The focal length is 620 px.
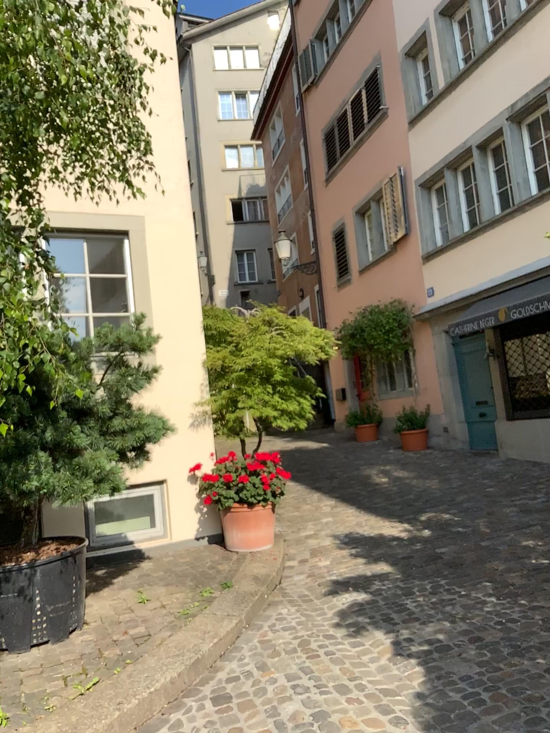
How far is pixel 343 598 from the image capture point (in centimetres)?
413

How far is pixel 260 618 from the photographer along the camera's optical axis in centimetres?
386

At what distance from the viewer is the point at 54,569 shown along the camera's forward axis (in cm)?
356

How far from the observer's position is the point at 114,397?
3.74 m

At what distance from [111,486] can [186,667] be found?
113 centimetres

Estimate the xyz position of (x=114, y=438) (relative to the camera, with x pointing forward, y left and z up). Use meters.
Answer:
(3.71, 0.97, -0.44)

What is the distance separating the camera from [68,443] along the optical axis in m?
3.56

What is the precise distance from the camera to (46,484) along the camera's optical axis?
357 centimetres

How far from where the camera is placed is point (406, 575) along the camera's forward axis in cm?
445

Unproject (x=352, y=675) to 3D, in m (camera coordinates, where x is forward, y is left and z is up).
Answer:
(3.05, -0.38, -1.55)

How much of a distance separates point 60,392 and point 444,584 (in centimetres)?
281

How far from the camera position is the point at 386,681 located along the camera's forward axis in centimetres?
297

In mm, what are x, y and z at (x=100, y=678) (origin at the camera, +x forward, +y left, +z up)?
(3029, 865, -1547)

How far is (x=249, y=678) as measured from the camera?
3.14 meters
